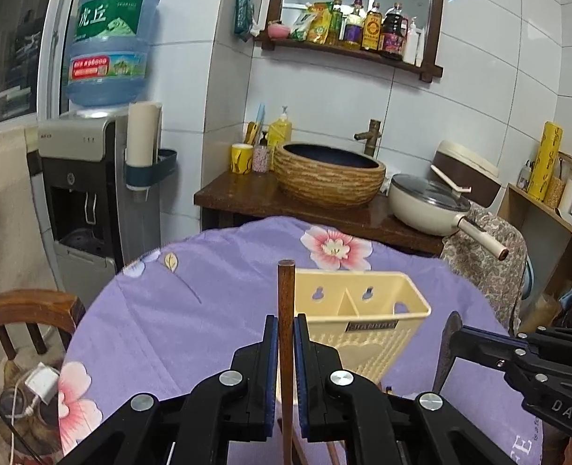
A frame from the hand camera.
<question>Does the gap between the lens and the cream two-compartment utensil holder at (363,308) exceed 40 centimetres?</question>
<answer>no</answer>
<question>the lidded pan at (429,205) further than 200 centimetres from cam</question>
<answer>no</answer>
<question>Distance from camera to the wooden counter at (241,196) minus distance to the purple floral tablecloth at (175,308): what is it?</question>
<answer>47.4 centimetres</answer>
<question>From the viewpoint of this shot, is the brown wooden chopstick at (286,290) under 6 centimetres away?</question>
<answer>no</answer>
